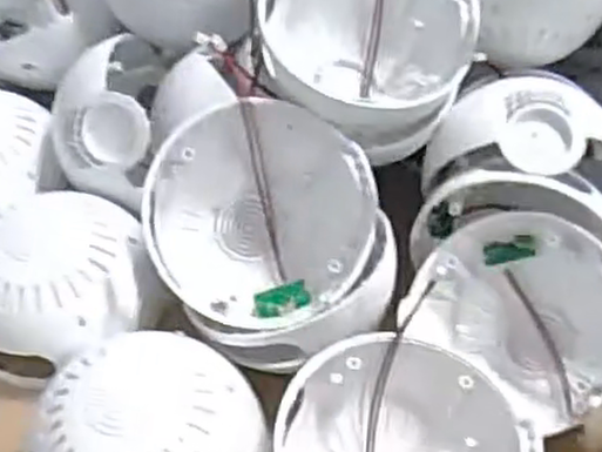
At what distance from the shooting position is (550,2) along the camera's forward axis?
0.472 meters

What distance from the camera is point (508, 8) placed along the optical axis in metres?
0.477

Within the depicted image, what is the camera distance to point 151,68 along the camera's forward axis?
0.558m

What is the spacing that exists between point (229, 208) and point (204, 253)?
0.031m

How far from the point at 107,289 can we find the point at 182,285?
0.041 meters

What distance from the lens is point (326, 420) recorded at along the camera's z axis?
433 mm

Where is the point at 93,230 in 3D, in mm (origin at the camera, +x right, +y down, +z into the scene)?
(-112, 2, 469)

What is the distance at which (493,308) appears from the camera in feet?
1.649

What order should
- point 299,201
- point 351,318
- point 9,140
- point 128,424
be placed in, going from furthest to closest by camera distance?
point 9,140, point 299,201, point 351,318, point 128,424

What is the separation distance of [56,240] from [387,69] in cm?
21.1

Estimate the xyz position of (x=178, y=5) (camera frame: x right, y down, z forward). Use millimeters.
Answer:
(-73, -132, 516)

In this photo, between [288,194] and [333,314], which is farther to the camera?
[288,194]

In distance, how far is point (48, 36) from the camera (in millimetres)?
551

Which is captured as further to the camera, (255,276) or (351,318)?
(255,276)

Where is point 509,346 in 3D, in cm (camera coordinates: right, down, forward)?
(12.0, 6.9, 49.2)

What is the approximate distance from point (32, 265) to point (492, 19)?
0.285 metres

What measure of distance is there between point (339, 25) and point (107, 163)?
15.9 cm

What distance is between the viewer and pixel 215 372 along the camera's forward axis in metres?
0.417

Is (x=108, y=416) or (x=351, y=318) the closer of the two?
(x=108, y=416)

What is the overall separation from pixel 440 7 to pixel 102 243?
9.15 inches

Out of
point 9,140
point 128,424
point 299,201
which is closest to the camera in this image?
point 128,424

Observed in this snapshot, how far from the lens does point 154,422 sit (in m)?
0.390

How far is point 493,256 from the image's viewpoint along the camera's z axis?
0.477 meters
